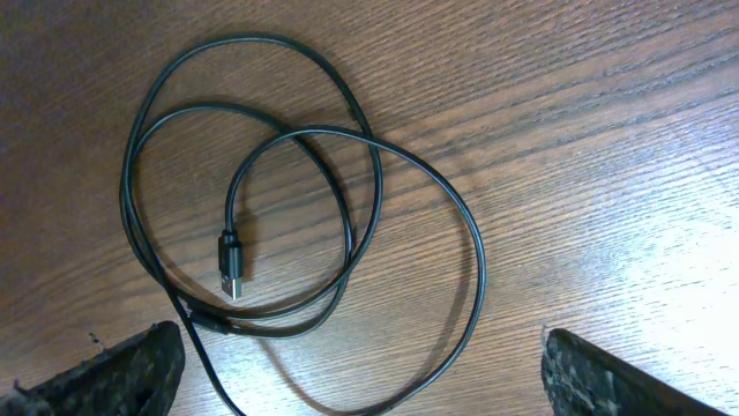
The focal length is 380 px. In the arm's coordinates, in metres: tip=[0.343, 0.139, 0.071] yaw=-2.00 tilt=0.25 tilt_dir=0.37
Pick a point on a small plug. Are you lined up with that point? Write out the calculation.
Small plug: at (229, 244)
Going straight down, the gripper lands at: (398, 240)
Gap right in the picture ≈ -0.079 m
Gap up in the picture ≈ -0.004 m
Picture right, in the arm's axes = (cos(yaw), sin(yaw)) = (cos(-2.00), sin(-2.00)) = (-0.416, -0.909)
Picture up, in the arm's axes = (-sin(yaw), cos(yaw)) = (0.909, -0.416)
Move = gap right × picture right + gap up × picture up = -0.079 × (-0.416, -0.909) + (-0.004) × (0.909, -0.416) = (0.029, 0.073) m
Goal = tip + move = (0.343, 0.139) + (0.029, 0.073) = (0.372, 0.212) m
Length of the move = √(0.029² + 0.073²) = 0.079 m
Lined up (within 0.02 m)? 0.079 ≥ 0.02, so no
